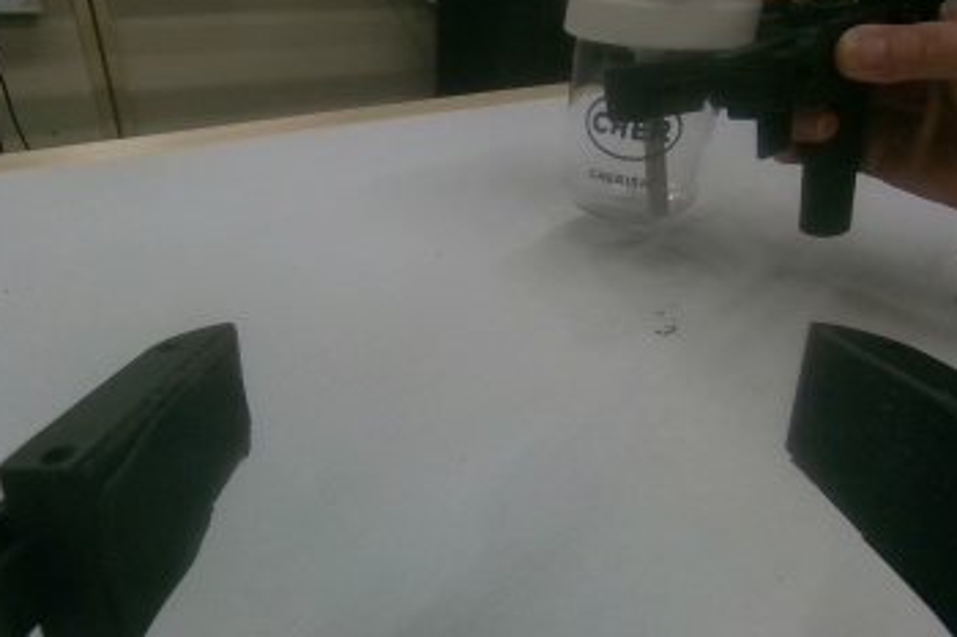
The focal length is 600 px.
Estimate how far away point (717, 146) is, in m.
0.496
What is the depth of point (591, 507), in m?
0.178
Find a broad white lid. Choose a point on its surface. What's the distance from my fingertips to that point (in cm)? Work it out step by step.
Where the fingertips would meet: pixel (507, 348), depth ~ 11.4 cm
Broad white lid: pixel (635, 15), depth ~ 24.3 cm
Forward = object depth - fingertip depth = 24.3 - 11.4 = 12.9 cm
Right of the fingertips ~ 6.4 cm
Down from the fingertips ~ -12.9 cm
Total distance = sqrt(forward**2 + right**2 + down**2) = sqrt(12.9**2 + 6.4**2 + (-12.9)**2) = 19.3 cm
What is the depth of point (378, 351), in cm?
23.1
